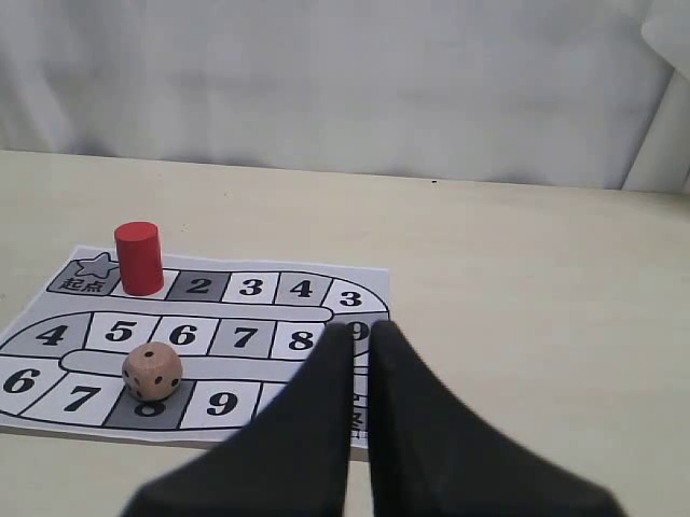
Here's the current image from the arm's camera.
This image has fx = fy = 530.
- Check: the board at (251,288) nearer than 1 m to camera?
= Yes.
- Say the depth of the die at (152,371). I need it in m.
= 0.346
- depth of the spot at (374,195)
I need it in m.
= 0.665
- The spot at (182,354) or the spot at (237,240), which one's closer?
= spot at (182,354)
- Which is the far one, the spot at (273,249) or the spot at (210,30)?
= spot at (210,30)
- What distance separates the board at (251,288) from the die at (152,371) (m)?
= 0.143
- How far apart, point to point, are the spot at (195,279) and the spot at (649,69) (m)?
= 0.584
